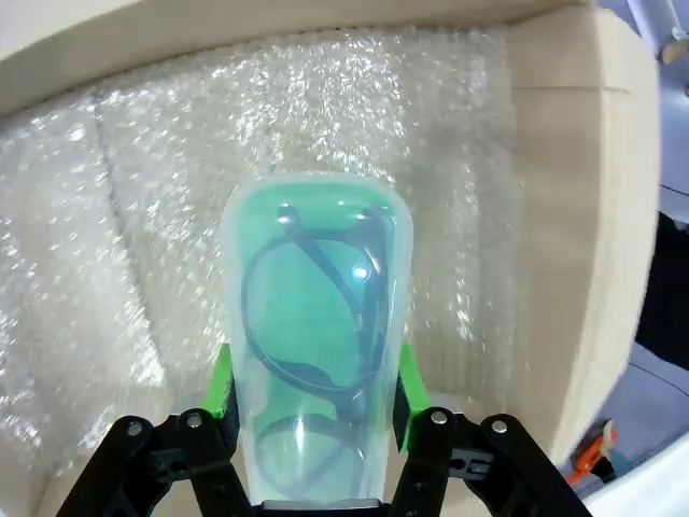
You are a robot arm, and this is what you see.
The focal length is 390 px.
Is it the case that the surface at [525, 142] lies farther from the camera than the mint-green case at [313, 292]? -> Yes.
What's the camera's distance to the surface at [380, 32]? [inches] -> Roughly 7.2in.
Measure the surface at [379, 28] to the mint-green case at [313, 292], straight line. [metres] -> Roughly 0.149m.
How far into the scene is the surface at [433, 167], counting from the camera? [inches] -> Roughly 8.3in.
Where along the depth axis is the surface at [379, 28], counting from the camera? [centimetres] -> Roughly 18.0cm.
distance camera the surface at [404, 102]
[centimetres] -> Roughly 19.7cm.
